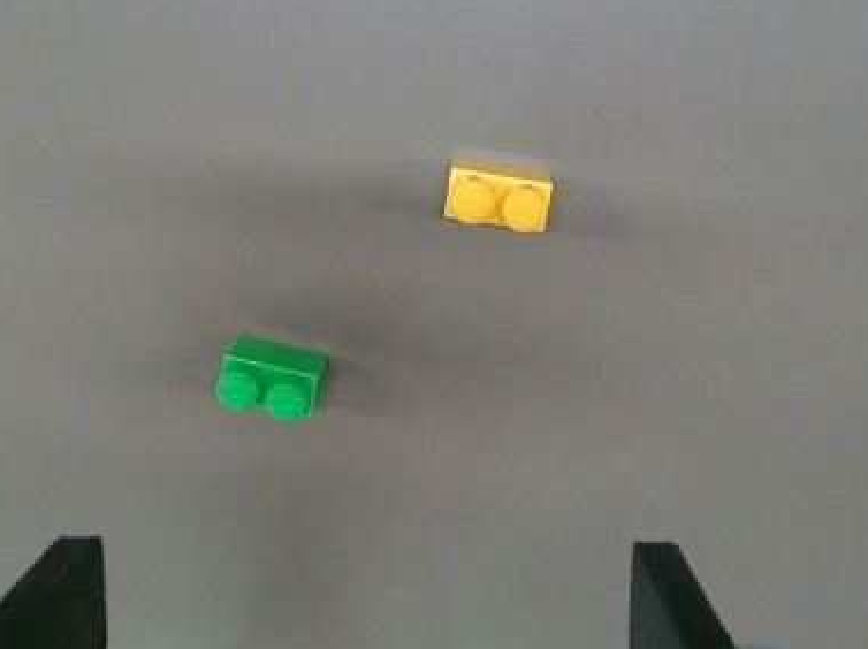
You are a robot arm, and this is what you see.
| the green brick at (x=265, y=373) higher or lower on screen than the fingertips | higher |
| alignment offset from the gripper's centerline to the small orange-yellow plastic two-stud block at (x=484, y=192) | 4.4 centimeters right; 4.8 centimeters up |
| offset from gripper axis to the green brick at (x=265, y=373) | 9.7 centimeters left; 7.3 centimeters down |
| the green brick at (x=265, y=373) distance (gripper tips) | 43.3 centimeters |
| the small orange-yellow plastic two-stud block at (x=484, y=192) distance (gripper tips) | 39.0 centimeters |
